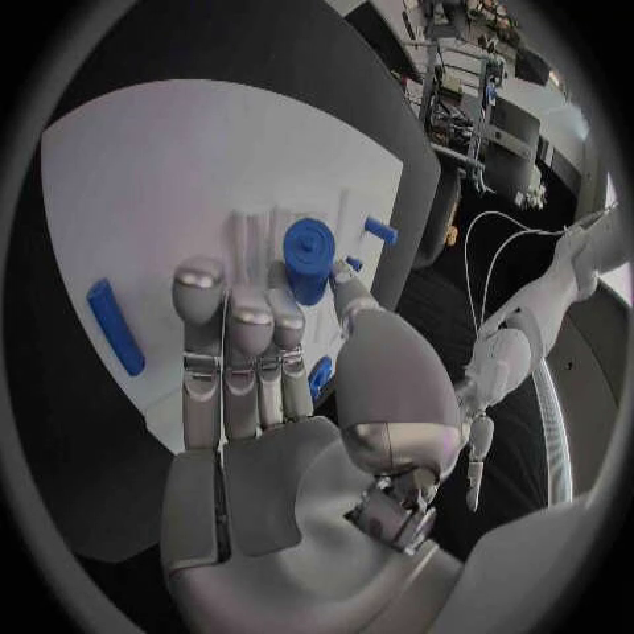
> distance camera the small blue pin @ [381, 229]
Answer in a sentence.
The range from the camera to the small blue pin @ [381, 229] is 0.194 m.
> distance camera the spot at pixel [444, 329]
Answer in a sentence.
The range from the camera to the spot at pixel [444, 329] is 1.447 m.
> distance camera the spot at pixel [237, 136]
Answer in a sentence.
The range from the camera to the spot at pixel [237, 136] is 0.079 m.
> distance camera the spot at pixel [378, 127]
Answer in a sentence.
The range from the camera to the spot at pixel [378, 127] is 0.156 m.
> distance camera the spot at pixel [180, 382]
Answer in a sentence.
The range from the camera to the spot at pixel [180, 382] is 0.126 m.
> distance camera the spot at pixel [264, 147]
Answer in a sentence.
The range from the camera to the spot at pixel [264, 147] is 0.094 m.
